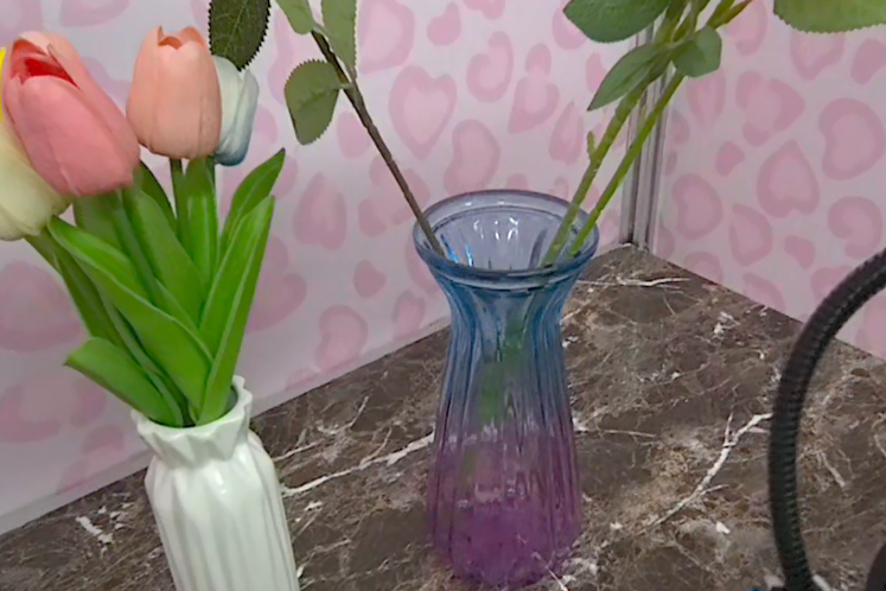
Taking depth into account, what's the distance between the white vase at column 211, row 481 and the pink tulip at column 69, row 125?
16.5 centimeters.
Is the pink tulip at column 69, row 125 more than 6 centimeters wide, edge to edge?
No.
